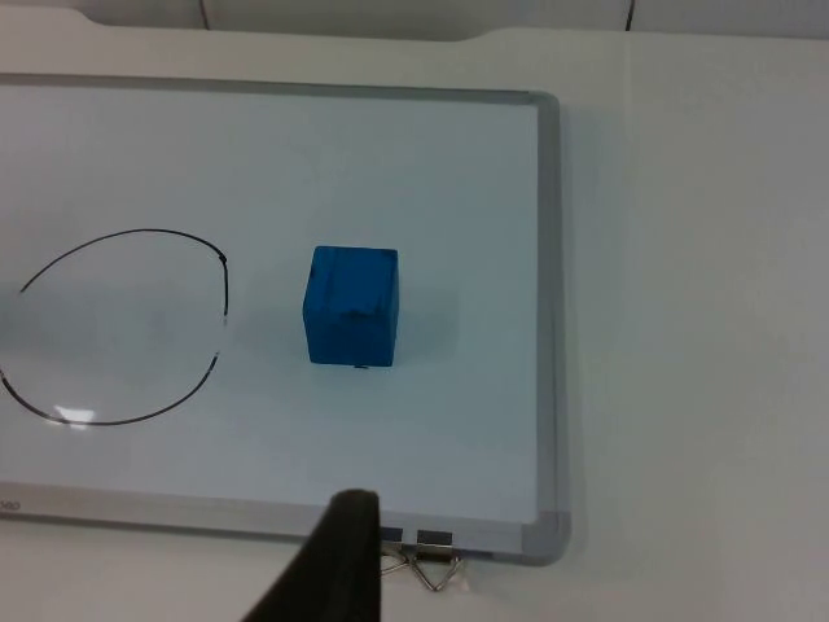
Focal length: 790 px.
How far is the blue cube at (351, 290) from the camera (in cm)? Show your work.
Physical size ≈ 6.8 cm
Opposite edges: (351, 248), (351, 366)
Apparent size = 366 − 248 = 118 px
Distance from the camera = focal length × physical size / apparent size = 790 × 6.8 / 118 = 45.5 cm
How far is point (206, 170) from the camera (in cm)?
57.9
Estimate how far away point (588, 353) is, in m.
0.468
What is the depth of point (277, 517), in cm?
40.3
